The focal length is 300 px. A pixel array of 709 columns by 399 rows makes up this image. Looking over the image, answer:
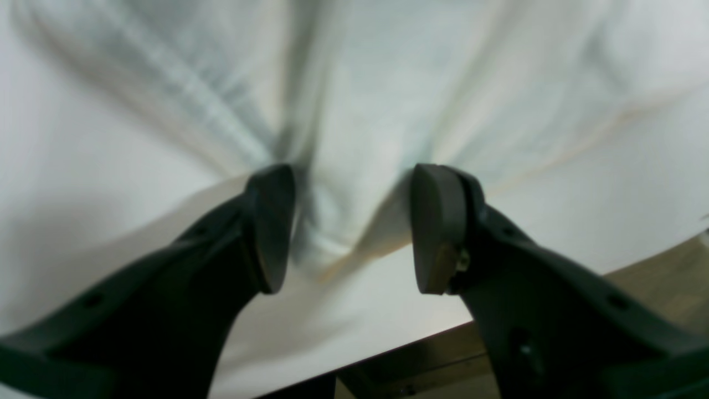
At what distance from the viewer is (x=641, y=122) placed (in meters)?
0.11

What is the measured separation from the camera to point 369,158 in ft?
0.40

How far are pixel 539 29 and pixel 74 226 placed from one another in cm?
22.8

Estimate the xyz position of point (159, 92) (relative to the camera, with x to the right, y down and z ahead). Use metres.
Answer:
(-0.079, -0.044, 0.118)

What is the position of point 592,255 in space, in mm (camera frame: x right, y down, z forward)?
(111, 25, 143)

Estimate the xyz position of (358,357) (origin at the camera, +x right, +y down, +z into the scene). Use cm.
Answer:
(-0.2, 9.7, 18.9)

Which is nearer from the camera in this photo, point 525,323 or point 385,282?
point 525,323

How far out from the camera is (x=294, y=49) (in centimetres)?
10.7

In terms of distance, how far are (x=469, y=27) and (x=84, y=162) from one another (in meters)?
0.17

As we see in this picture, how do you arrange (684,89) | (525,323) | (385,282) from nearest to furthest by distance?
(525,323) → (684,89) → (385,282)

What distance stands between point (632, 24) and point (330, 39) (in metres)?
0.10

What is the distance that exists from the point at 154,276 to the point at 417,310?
0.14 meters

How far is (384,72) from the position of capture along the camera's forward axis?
0.11 meters

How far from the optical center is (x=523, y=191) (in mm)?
129

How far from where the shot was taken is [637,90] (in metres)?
0.11

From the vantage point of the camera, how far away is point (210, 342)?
7.6cm

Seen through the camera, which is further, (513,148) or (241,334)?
(241,334)

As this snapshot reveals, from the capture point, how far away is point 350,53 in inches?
4.15

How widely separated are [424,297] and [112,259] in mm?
172

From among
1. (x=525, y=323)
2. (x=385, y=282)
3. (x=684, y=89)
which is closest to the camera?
(x=525, y=323)

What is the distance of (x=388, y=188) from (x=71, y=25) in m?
0.13

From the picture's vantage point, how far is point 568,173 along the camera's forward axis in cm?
12.4
